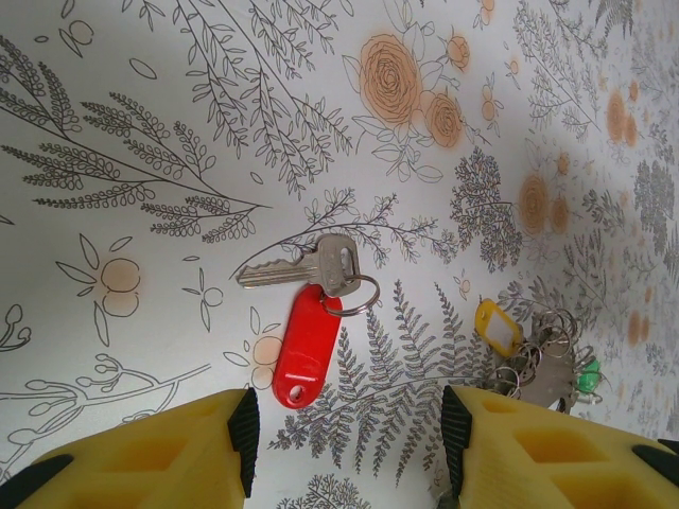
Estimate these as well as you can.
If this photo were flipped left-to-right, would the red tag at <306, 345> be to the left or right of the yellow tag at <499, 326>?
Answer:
right
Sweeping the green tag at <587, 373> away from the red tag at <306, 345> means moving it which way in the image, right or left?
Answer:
right
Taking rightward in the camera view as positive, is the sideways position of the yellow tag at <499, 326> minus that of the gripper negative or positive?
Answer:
positive
